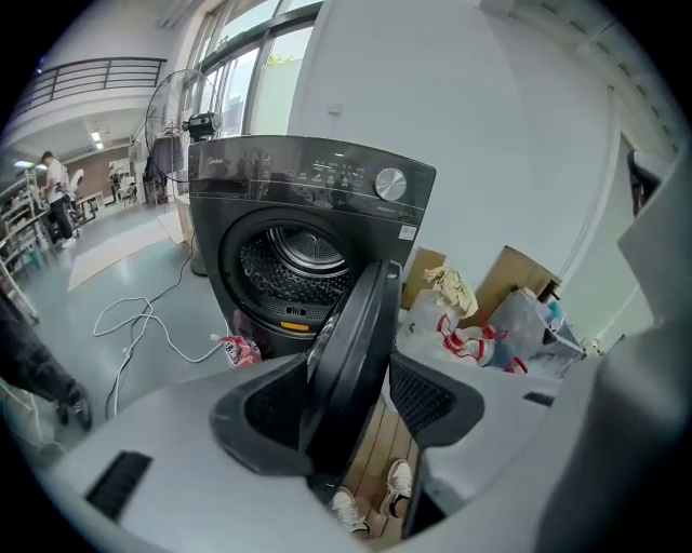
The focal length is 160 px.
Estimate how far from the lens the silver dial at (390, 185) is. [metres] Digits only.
0.294

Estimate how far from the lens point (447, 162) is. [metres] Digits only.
0.758

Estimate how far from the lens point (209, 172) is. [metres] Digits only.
0.272

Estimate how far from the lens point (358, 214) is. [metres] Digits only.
0.336

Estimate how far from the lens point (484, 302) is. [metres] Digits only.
1.019

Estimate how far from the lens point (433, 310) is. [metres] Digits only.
0.748

